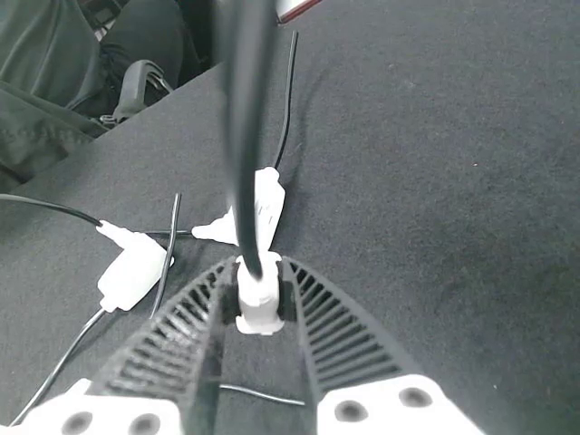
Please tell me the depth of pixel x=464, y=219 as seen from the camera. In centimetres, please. about 21.6 cm
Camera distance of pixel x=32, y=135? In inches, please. about 15.7 in
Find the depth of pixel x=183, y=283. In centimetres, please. about 26.9 cm
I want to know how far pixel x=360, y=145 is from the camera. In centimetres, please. about 27.1 cm
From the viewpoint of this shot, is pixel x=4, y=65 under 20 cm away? no
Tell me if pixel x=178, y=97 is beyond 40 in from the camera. no
